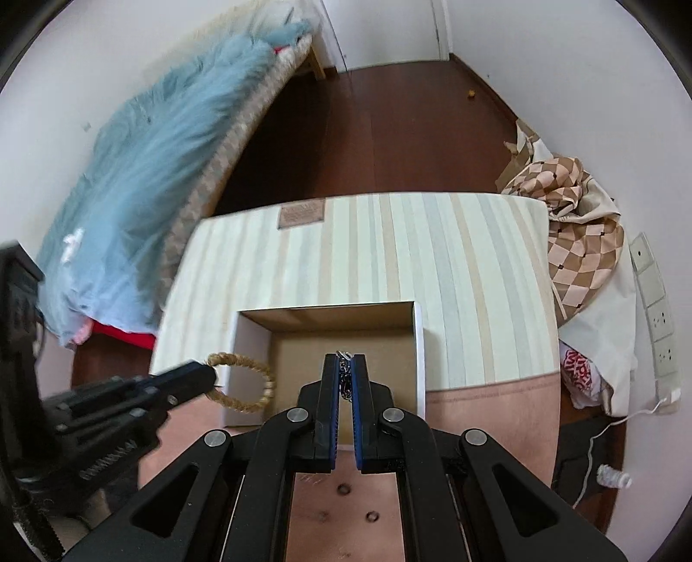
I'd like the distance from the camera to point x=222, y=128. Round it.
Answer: It's roughly 23 inches from the lens.
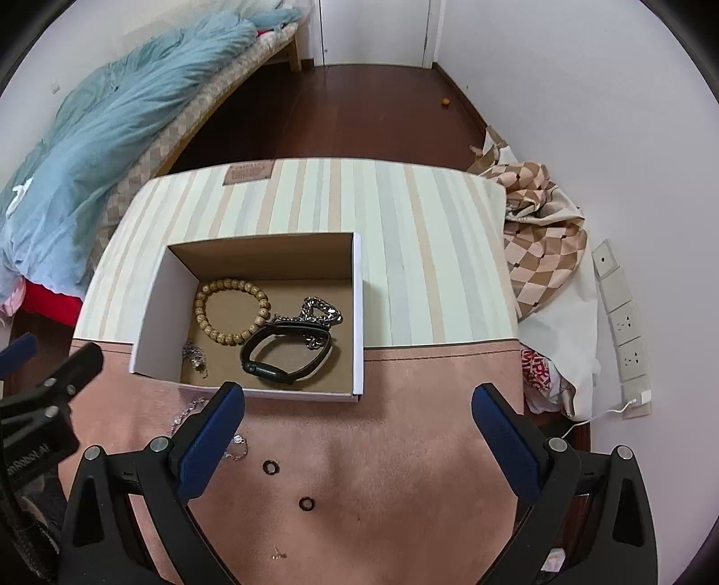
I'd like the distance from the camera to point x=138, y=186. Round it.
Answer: It's roughly 16 inches from the lens.
